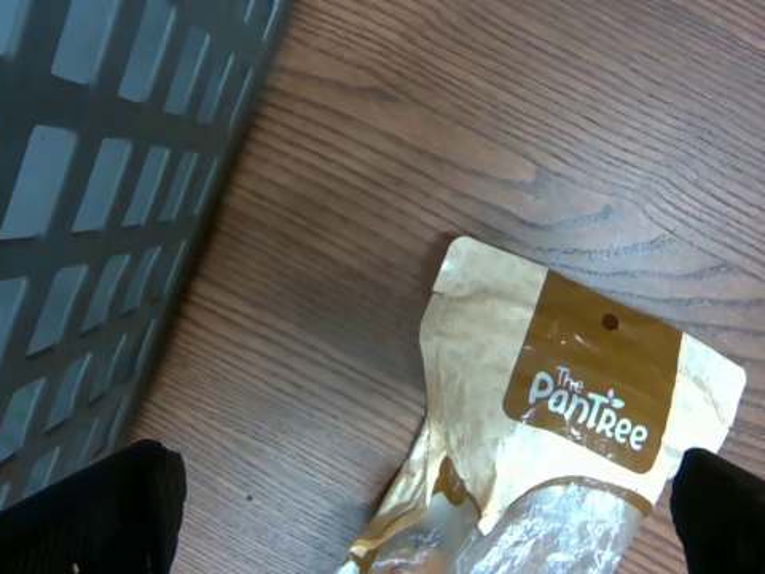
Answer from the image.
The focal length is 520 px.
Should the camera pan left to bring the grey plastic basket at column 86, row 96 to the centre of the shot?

Yes.

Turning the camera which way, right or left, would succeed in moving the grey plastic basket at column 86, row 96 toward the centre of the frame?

Left.

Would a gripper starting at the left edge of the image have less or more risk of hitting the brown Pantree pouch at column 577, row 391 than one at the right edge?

Less.

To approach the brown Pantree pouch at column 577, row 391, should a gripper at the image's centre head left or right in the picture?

Right.

